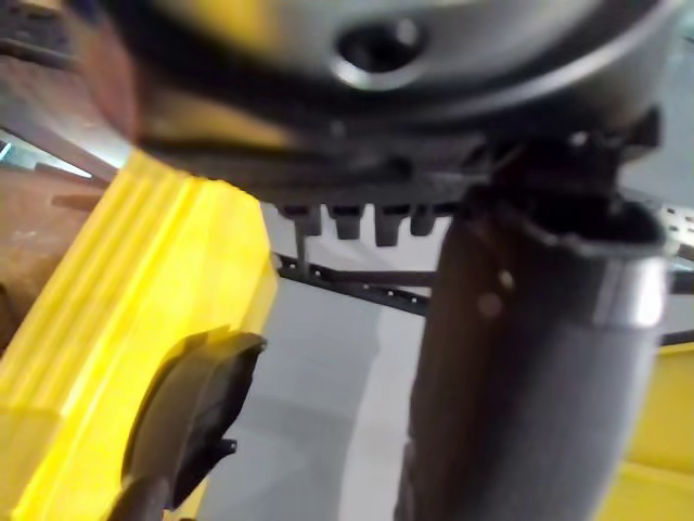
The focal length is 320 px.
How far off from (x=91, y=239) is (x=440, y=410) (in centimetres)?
24.1

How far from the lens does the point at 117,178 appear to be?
22.1 centimetres

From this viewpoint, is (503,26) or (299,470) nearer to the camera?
(503,26)

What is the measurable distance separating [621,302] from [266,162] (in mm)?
57

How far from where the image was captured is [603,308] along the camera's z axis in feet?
0.145

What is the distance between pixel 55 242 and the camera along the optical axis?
0.330m

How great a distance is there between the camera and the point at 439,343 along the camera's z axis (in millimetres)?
66

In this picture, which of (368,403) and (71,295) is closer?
(71,295)

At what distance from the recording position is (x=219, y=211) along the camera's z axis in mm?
297

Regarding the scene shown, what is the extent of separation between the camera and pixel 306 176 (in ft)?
0.192

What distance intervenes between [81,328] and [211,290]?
14.9 cm

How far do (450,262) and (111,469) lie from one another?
0.956 feet

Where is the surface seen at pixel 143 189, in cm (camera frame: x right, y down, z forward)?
(-14.8, -6.4, 22.2)

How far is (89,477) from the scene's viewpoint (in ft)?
0.681

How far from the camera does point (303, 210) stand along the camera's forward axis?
92mm

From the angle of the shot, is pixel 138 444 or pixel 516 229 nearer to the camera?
pixel 516 229

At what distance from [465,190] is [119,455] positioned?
0.984 ft

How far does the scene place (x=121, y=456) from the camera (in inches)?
9.49

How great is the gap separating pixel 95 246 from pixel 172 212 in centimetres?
5.0

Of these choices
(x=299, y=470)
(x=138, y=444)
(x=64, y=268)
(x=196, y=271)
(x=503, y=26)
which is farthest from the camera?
(x=299, y=470)

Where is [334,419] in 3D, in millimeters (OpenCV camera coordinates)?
(-53, 277, 659)

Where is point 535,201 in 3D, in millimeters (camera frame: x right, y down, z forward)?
(26, -12, 49)

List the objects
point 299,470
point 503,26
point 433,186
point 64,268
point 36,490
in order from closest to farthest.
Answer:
point 503,26 < point 433,186 < point 36,490 < point 64,268 < point 299,470
